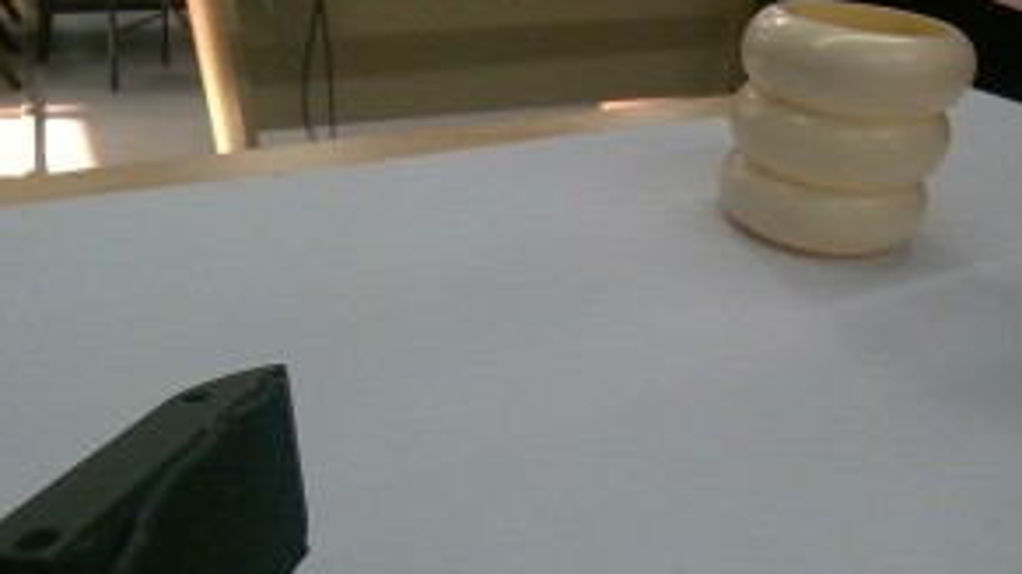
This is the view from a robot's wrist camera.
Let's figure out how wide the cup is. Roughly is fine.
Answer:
10 centimeters
